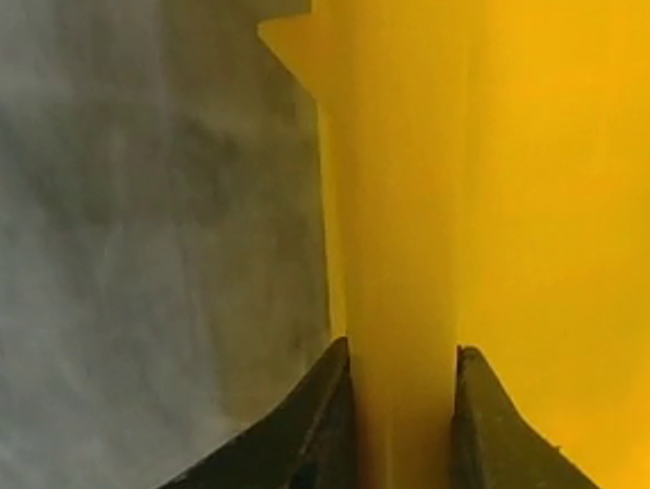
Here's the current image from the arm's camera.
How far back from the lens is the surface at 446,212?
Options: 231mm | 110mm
110mm
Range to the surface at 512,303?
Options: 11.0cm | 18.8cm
18.8cm
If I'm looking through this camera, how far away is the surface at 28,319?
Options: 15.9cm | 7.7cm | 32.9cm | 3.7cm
15.9cm
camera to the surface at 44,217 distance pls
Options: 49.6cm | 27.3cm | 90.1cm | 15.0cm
15.0cm
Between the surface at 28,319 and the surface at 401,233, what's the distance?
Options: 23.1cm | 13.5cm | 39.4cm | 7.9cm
7.9cm
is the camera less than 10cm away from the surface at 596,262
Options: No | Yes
No
